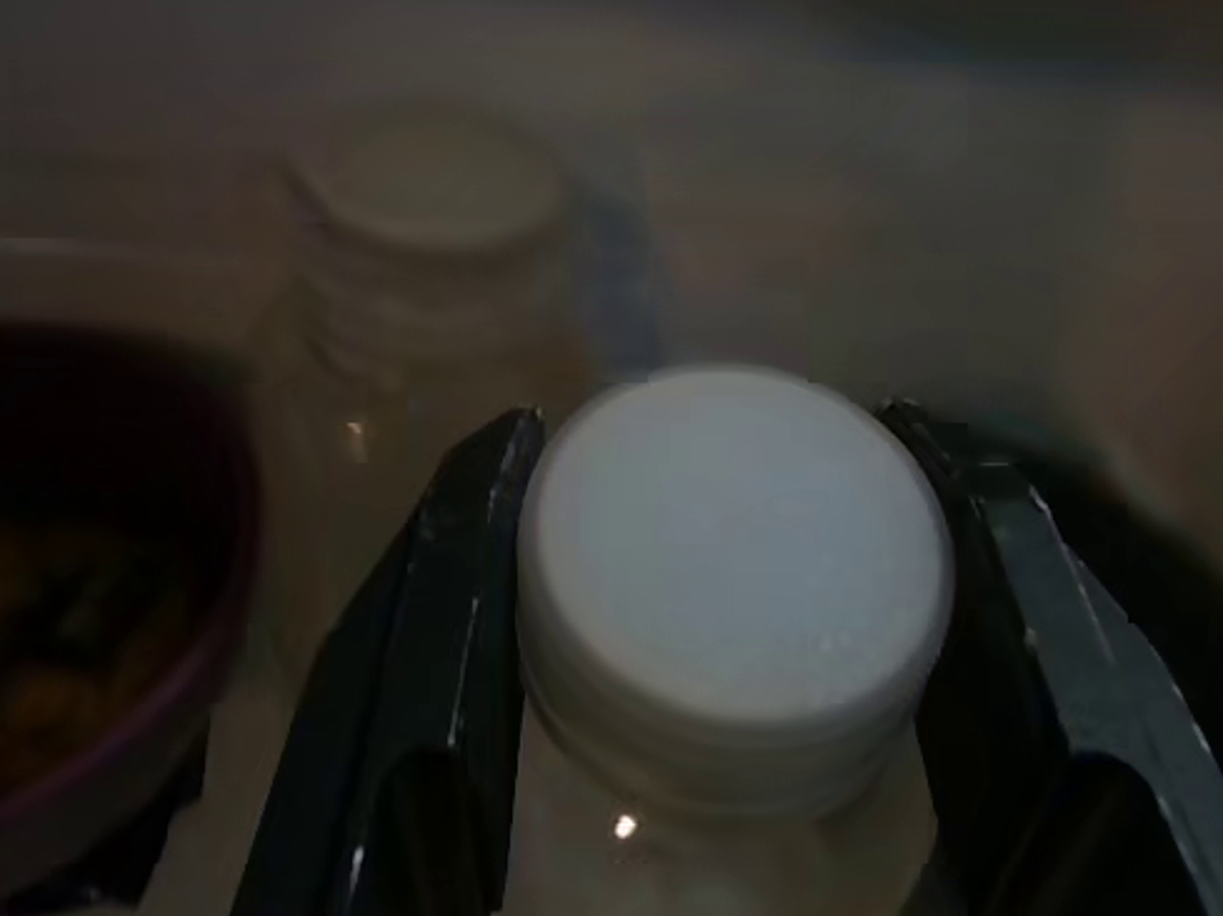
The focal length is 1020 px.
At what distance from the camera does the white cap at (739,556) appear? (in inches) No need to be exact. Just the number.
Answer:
3
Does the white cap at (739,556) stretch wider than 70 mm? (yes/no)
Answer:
no
